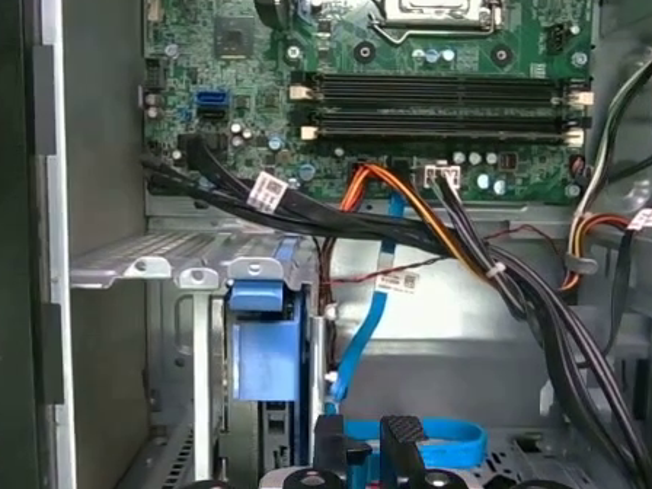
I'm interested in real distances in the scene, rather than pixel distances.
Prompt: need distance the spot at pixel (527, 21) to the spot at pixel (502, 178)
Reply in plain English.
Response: Looks like 8.8 cm.

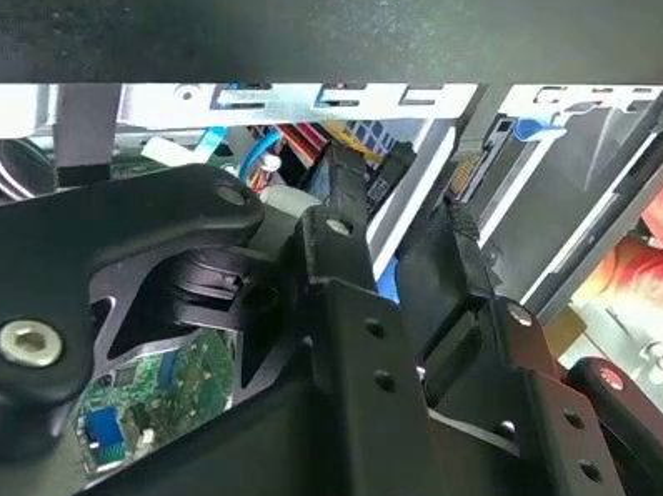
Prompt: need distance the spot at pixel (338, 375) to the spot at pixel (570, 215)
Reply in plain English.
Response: Looks like 20.7 cm.

